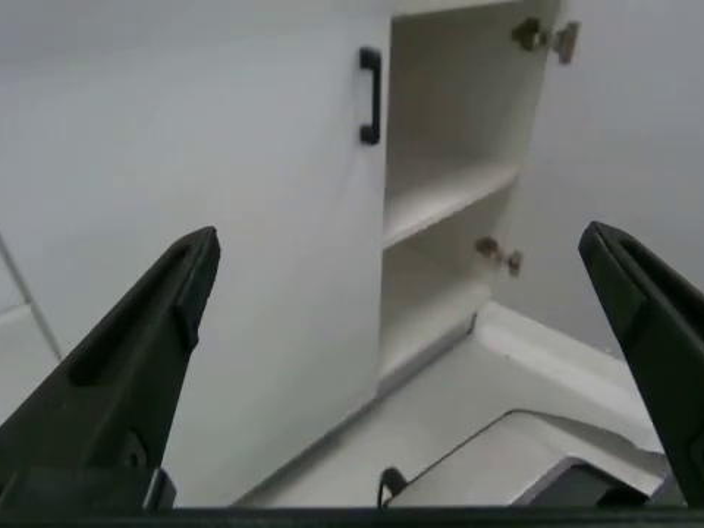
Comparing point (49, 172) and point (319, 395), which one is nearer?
point (49, 172)

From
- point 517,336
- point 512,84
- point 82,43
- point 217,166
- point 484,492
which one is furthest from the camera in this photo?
point 517,336

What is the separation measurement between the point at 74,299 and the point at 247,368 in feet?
0.726

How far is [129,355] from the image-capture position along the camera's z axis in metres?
0.088

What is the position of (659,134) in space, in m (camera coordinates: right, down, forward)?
(0.453, -0.191, 0.693)

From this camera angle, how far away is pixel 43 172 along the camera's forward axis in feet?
1.132

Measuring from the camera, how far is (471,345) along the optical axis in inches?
40.69

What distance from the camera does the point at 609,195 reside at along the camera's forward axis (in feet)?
2.540

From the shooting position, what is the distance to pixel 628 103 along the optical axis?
27.60 inches

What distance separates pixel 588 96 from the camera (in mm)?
732

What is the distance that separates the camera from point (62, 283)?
1.266 feet

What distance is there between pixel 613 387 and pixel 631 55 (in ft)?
2.075

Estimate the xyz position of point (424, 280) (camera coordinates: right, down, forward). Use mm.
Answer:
(151, 36, 1002)

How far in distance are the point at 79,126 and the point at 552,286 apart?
32.16 inches

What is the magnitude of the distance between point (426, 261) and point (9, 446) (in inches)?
39.36

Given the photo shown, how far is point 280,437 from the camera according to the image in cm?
67.2

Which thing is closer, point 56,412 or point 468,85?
point 56,412

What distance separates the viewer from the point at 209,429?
568mm

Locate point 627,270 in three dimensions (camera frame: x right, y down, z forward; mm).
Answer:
(62, 2, 106)

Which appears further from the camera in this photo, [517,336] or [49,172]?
[517,336]

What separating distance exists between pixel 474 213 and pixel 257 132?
60.4 cm

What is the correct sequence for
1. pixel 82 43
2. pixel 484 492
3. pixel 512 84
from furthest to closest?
pixel 512 84
pixel 484 492
pixel 82 43

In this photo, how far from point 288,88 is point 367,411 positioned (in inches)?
24.78
